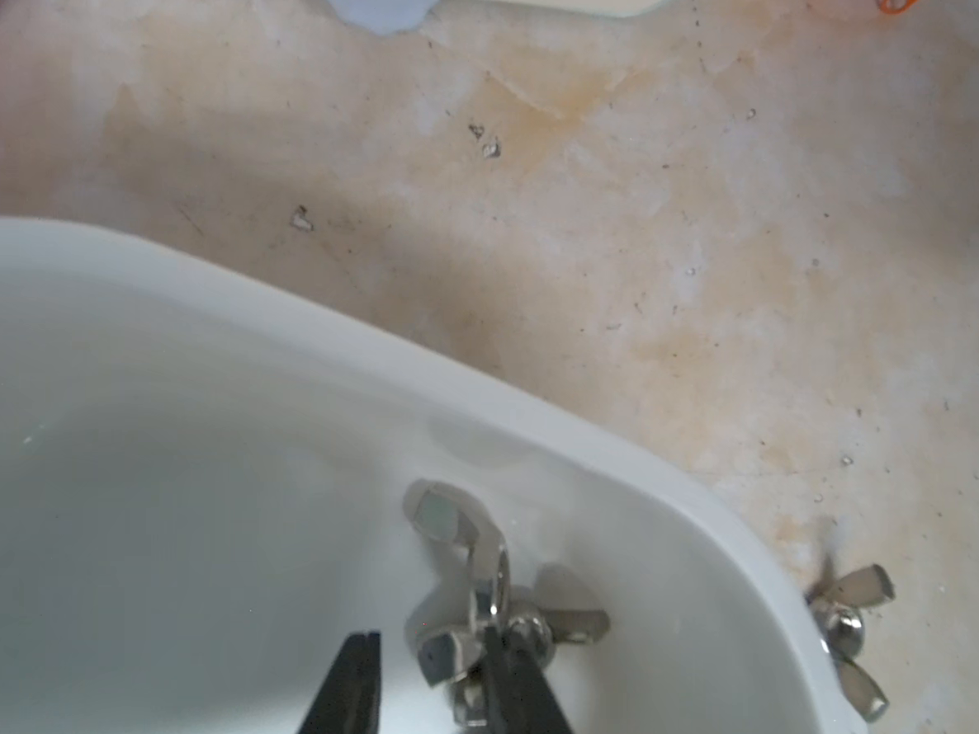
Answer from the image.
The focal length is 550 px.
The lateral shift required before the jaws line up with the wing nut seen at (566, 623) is 0.03 meters to the right.
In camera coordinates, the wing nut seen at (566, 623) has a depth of 0.13 meters.
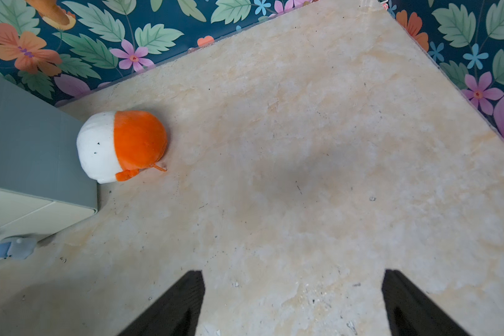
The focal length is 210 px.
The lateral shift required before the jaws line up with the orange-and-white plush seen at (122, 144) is 0.20 meters to the left.
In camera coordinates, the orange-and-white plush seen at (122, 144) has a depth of 0.25 meters.
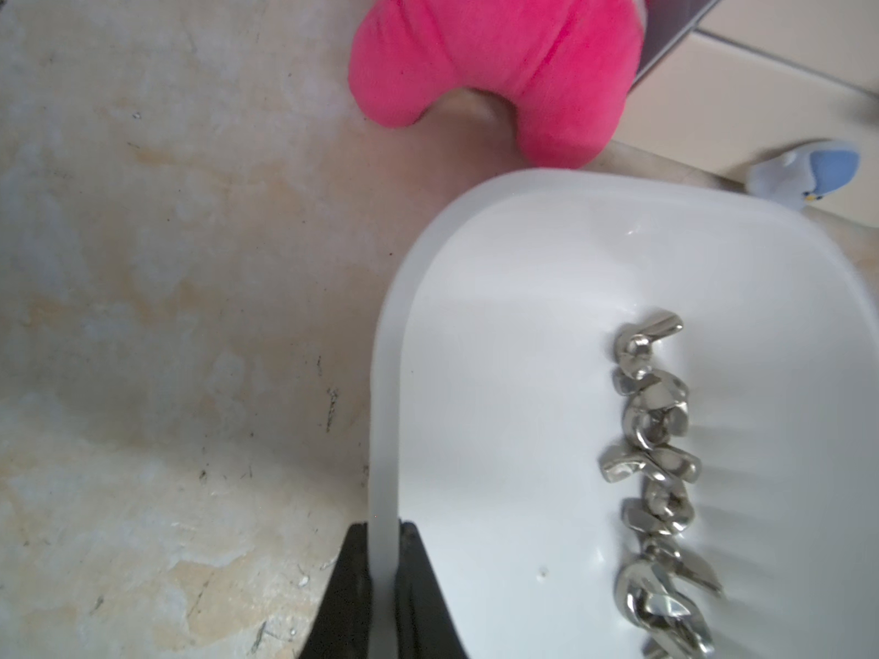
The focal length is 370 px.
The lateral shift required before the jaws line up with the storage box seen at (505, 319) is 0.05 meters to the right.
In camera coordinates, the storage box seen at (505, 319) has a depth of 0.16 meters.
